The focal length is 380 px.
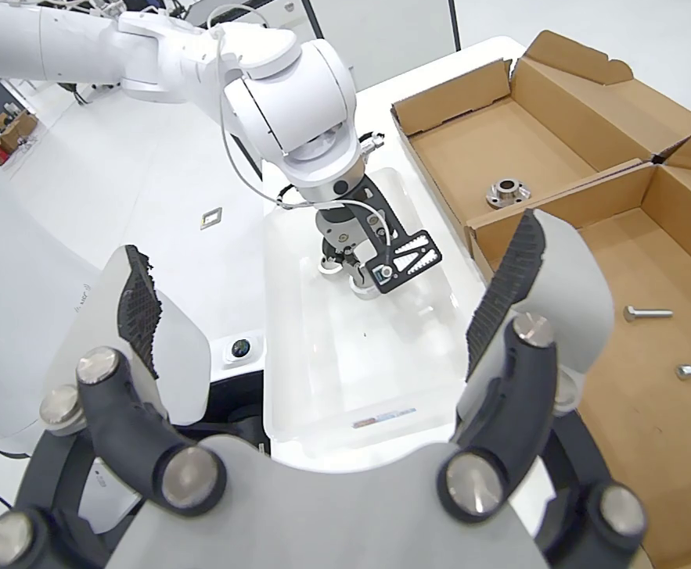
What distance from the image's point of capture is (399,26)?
0.935m

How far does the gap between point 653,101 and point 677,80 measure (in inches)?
51.72

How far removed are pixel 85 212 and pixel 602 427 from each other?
3.207 meters

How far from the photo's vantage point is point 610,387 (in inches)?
13.94

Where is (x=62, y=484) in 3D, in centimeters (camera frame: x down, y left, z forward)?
(3.7, 5.2, 7.1)

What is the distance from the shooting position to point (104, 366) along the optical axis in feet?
0.253

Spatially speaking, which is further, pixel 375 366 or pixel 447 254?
pixel 447 254

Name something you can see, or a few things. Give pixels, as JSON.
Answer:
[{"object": "flanged metal hub", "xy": [507, 193]}]

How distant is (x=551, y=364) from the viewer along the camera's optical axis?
73 millimetres

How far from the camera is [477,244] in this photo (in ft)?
1.422

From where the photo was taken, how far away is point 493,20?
2130 mm

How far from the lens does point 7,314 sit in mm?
346

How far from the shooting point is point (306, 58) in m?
0.278

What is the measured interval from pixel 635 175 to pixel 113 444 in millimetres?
512

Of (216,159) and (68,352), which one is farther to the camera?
(216,159)

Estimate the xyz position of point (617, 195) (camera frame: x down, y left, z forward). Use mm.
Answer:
(-101, -313, 416)

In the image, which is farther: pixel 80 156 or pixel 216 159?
pixel 80 156

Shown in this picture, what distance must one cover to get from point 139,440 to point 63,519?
0.019 metres
